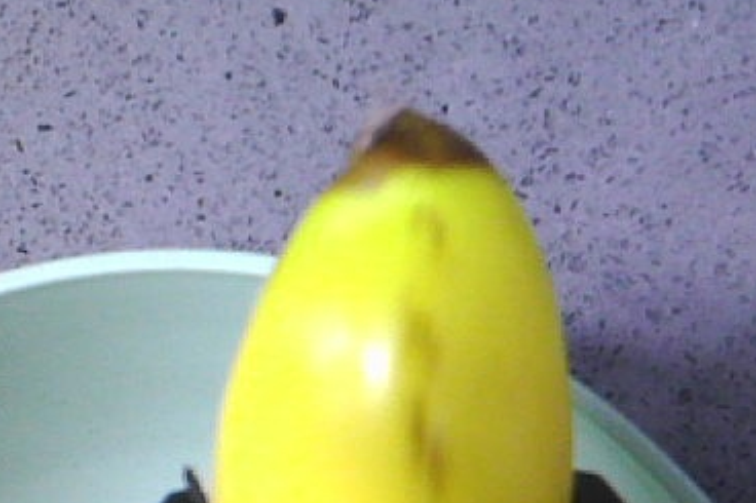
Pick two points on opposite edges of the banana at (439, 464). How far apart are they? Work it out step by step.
Real size: about 3.4 cm
Edges: (217, 448), (571, 474)
Apparent size = sqrt((571 - 217)^2 + (474 - 448)^2) = 355 px
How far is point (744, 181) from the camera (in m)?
0.25
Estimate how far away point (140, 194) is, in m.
0.26
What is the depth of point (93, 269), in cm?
15.4
